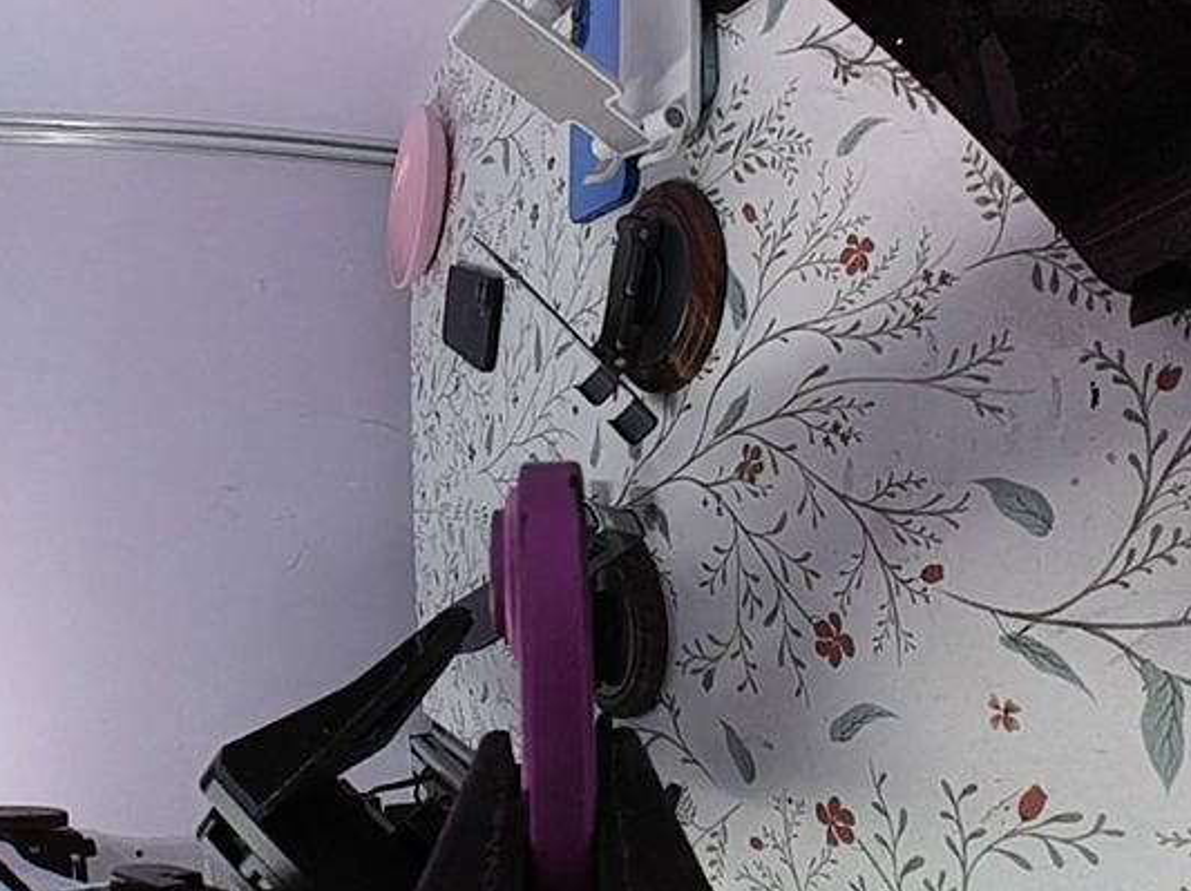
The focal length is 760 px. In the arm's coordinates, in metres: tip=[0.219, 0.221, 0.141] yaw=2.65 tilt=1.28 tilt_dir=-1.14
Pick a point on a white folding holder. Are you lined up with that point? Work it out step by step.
White folding holder: at (508, 41)
Where the gripper would land, going straight down: (1093, 621)
Error right in the image ≈ -0.152 m
Error up in the image ≈ 0.217 m
Image right, in the arm's axes = (cos(yaw), sin(yaw)) = (cos(2.65), sin(2.65)) = (-0.882, 0.472)
Image up, in the arm's axes = (-sin(yaw), cos(yaw)) = (-0.472, -0.882)
Move = error right × image right + error up × image up = -0.152 × (-0.882, 0.472) + 0.217 × (-0.472, -0.882) = (0.032, -0.263) m
Goal = tip + move = (0.219, 0.221) + (0.032, -0.263) = (0.251, -0.042) m
Distance to move = √(0.032² + (-0.263)²) = 0.265 m
Lined up (within 0.02 m)? 0.265 ≥ 0.02, so no
